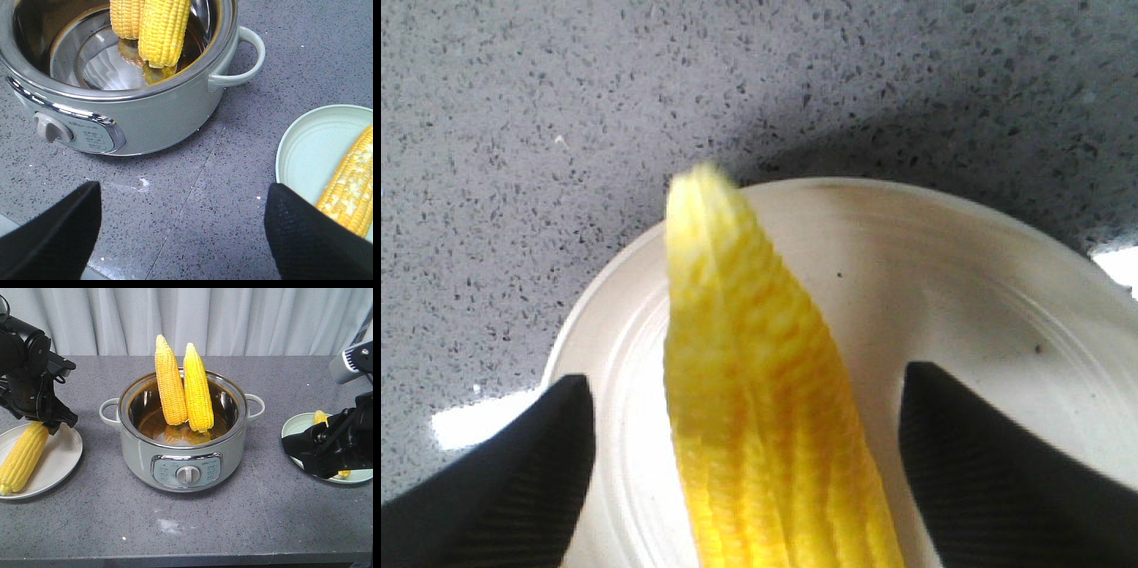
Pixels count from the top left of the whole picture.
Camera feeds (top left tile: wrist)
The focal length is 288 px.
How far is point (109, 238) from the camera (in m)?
0.312
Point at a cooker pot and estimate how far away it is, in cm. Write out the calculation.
Location: (163, 116)
Edges: (5, 78), (251, 78)
Span in pixels = 251 - 5 = 246 px
True span ~ 22.1 cm
Distance from the camera = focal length * true span / span in pixels = 288 * 22.1 / 246 = 25.9 cm
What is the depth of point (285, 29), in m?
0.470
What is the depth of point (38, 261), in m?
0.069
